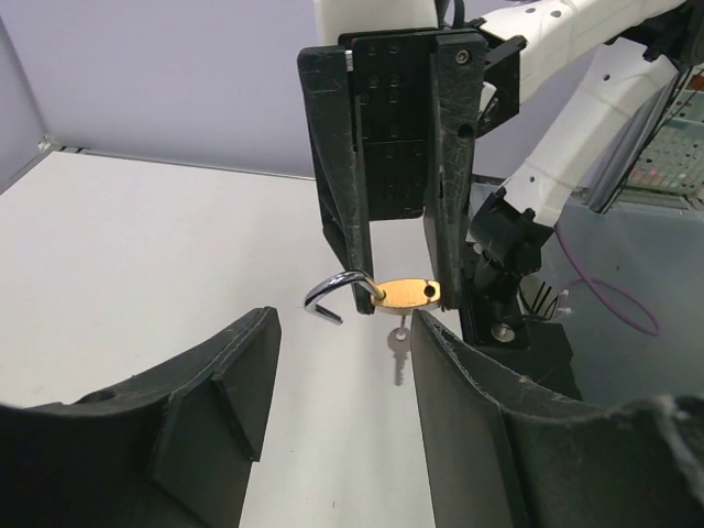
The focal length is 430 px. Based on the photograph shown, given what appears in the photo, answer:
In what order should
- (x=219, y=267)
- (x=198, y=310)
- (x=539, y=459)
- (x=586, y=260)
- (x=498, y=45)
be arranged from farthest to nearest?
1. (x=586, y=260)
2. (x=219, y=267)
3. (x=198, y=310)
4. (x=498, y=45)
5. (x=539, y=459)

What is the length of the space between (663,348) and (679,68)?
0.362m

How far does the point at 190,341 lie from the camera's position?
19.65 inches

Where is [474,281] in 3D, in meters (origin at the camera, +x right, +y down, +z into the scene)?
(0.162, 0.018, 0.592)

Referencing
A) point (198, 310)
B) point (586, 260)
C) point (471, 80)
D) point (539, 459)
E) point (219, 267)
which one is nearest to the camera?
point (539, 459)

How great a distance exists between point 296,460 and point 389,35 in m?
0.373

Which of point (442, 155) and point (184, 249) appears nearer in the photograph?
point (442, 155)

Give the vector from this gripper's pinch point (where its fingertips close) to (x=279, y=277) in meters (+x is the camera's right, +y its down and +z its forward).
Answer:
(-0.100, -0.003, 0.440)

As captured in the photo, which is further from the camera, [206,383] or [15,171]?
[15,171]

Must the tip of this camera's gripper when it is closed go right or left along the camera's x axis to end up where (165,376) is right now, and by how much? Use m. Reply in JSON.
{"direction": "left", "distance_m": 0.033}

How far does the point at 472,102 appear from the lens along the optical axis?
0.198m

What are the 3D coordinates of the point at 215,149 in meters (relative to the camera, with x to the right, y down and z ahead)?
(-0.267, -0.225, 0.810)

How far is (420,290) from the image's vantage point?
189 millimetres

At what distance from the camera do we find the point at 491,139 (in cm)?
75.8

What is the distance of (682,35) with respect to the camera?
0.382m

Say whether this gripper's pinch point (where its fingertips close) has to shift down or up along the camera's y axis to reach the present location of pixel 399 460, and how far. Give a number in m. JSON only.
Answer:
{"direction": "down", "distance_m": 0.176}

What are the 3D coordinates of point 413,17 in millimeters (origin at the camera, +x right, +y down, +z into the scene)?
(27, -120, 204)

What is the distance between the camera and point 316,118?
0.201 m

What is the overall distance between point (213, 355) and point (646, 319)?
26.87 inches

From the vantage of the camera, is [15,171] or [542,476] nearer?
[542,476]

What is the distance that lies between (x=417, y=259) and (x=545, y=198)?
0.718 feet

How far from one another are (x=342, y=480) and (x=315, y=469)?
2.8cm

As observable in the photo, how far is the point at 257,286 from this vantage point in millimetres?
573

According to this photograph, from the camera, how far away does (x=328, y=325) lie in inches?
21.29

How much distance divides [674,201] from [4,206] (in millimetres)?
1193

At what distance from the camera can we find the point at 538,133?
0.746 m

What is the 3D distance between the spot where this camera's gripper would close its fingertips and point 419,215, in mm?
124
